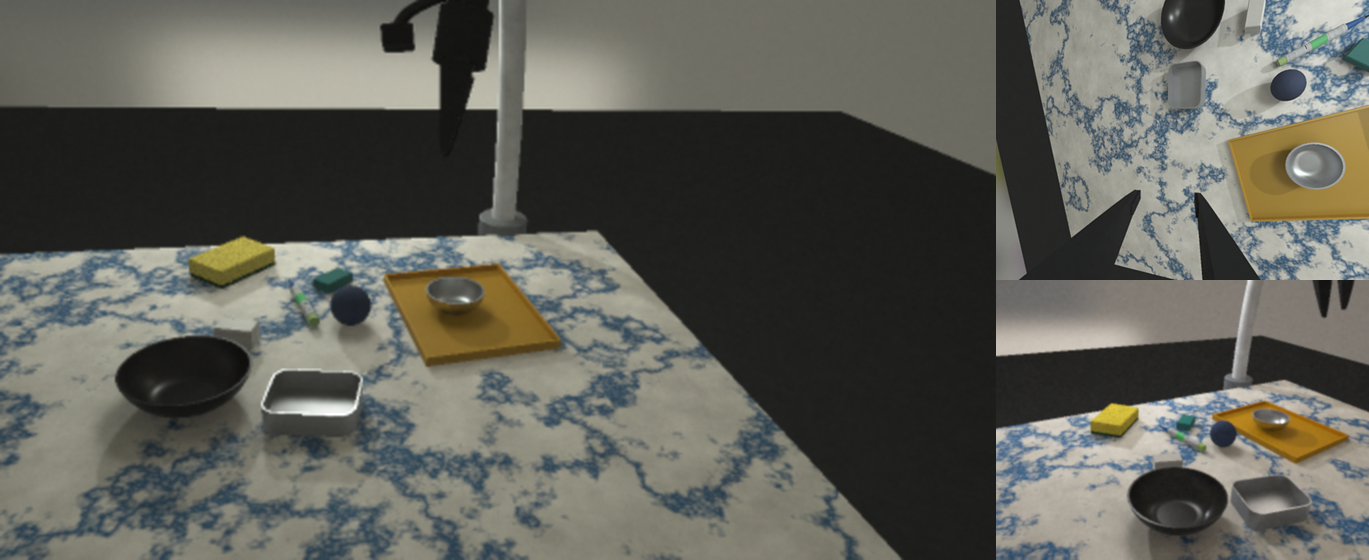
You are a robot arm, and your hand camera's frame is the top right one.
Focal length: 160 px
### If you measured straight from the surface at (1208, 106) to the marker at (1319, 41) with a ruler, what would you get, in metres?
0.227

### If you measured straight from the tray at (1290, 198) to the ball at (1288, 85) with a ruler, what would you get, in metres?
0.231

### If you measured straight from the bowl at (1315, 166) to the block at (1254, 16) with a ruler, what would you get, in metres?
0.311

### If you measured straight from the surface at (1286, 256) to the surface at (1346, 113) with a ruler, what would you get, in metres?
0.320

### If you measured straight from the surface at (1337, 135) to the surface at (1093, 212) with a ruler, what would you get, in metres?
0.772

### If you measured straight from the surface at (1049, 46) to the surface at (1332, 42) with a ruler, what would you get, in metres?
0.882

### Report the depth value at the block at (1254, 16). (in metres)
0.308

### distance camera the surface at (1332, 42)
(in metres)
0.286

